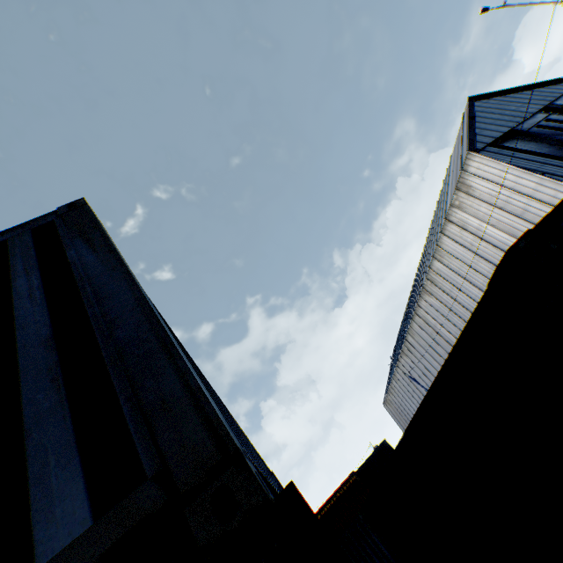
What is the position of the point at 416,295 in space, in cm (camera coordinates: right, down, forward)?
(1689, 171, 3522)

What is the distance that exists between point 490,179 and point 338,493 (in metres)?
30.9

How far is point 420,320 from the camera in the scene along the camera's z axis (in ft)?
108

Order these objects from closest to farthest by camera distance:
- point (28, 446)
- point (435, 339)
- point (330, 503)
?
point (28, 446), point (330, 503), point (435, 339)

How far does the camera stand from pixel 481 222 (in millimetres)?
21469

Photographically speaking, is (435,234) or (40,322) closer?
(40,322)

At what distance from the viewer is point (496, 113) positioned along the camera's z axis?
25.2 metres

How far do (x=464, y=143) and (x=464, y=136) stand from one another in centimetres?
102

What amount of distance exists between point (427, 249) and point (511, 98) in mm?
16257

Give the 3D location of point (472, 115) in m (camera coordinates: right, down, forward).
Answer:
(16.72, -14.49, 24.59)

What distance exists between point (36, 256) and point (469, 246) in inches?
1084

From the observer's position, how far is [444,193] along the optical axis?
1161 inches

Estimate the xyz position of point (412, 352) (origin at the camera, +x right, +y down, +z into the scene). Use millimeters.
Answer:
(17402, 9434, 37500)

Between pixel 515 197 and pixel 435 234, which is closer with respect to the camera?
pixel 515 197

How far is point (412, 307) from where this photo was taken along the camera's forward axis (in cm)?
3747

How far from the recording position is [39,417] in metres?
1.21

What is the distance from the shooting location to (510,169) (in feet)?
59.9

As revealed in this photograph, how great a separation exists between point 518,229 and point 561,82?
22308 mm

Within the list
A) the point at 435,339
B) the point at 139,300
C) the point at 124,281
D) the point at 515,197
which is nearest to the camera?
the point at 139,300

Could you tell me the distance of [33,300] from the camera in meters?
1.76

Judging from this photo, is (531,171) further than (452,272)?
No

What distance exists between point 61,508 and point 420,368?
139 ft

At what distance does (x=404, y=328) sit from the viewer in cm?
4359
